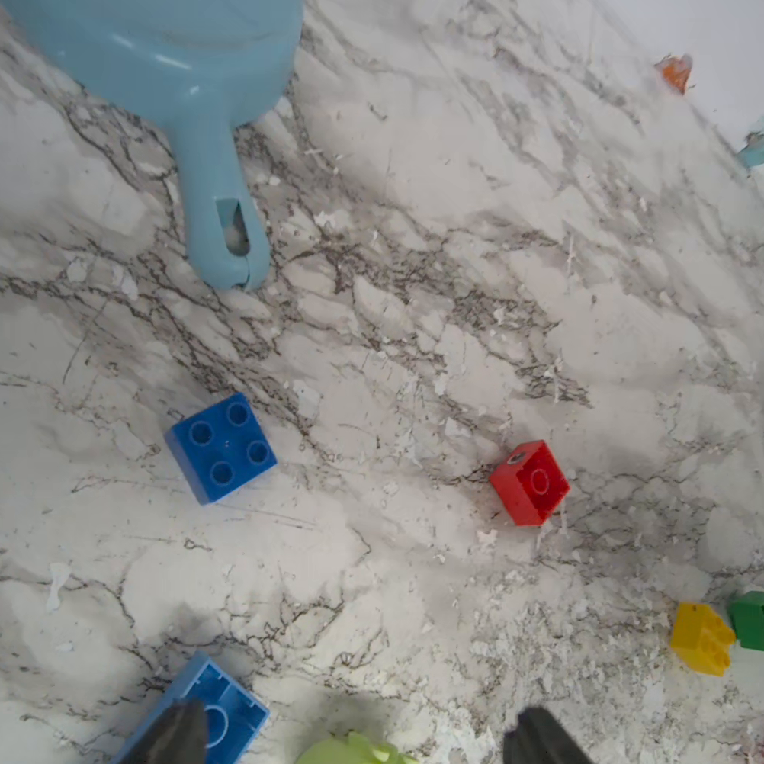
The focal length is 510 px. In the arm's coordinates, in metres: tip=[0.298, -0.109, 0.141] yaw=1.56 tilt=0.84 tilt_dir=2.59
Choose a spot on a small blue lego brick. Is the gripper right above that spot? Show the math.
Small blue lego brick: at (219, 447)
Spot straight below the gripper: (191, 641)
Offset right in the picture ≈ 0.001 m
Offset up in the picture ≈ 0.069 m
Picture right, in the arm's axes = (cos(yaw), sin(yaw)) = (cos(1.56), sin(1.56)) = (0.011, 1.000)
Picture up, in the arm's axes = (-sin(yaw), cos(yaw)) = (-1.000, 0.011)
Move = offset right × picture right + offset up × picture up = 0.001 × (0.011, 1.000) + 0.069 × (-1.000, 0.011) = (-0.069, 0.002) m
New position = tip + move = (0.298, -0.109) + (-0.069, 0.002) = (0.229, -0.107) m
Distance to move = √((-0.069)² + 0.002²) = 0.069 m
Lined up (within 0.02 m)? 0.069 ≥ 0.02, so no
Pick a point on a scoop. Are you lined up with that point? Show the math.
Scoop: at (179, 43)
Spot straight below the gripper: (191, 641)
Offset right in the picture ≈ -0.027 m
Offset up in the picture ≈ 0.221 m
Picture right, in the arm's axes = (cos(yaw), sin(yaw)) = (cos(1.56), sin(1.56)) = (0.011, 1.000)
Picture up, in the arm's axes = (-sin(yaw), cos(yaw)) = (-1.000, 0.011)
Move = offset right × picture right + offset up × picture up = -0.027 × (0.011, 1.000) + 0.221 × (-1.000, 0.011) = (-0.221, -0.025) m
New position = tip + move = (0.298, -0.109) + (-0.221, -0.025) = (0.077, -0.134) m
Distance to move = √((-0.221)² + (-0.025)²) = 0.222 m
Lined up (within 0.02 m)? 0.222 ≥ 0.02, so no
